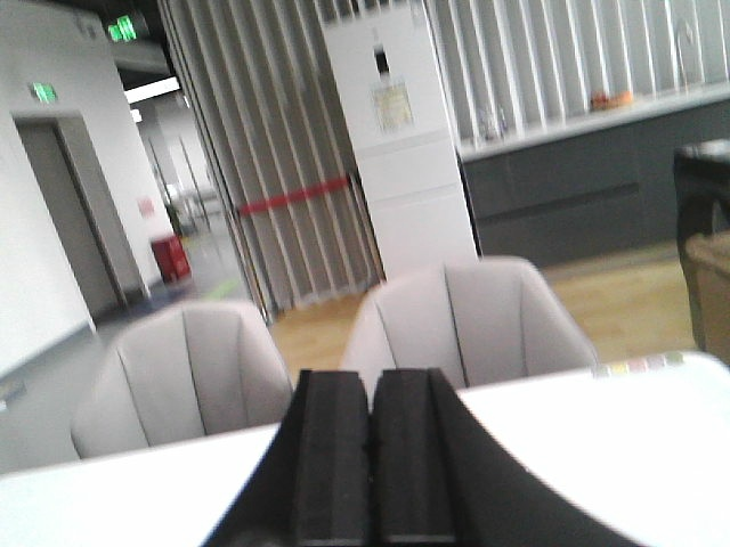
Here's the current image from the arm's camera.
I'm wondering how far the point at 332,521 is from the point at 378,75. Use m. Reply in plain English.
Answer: The point at 378,75 and the point at 332,521 sit about 3.205 meters from each other.
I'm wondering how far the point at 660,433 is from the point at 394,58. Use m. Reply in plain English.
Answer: The point at 394,58 and the point at 660,433 sit about 2.683 meters from each other.
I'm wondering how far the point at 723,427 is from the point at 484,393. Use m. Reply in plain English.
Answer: The point at 484,393 and the point at 723,427 sit about 0.334 meters from each other.
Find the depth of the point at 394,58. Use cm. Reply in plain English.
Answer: The point at 394,58 appears at a camera distance of 306.0 centimeters.
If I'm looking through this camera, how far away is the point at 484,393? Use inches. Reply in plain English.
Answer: From where the picture was taken, the point at 484,393 is about 36.7 inches away.
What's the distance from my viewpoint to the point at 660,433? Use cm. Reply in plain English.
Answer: Seen from the camera, the point at 660,433 lies at a depth of 73.4 centimeters.
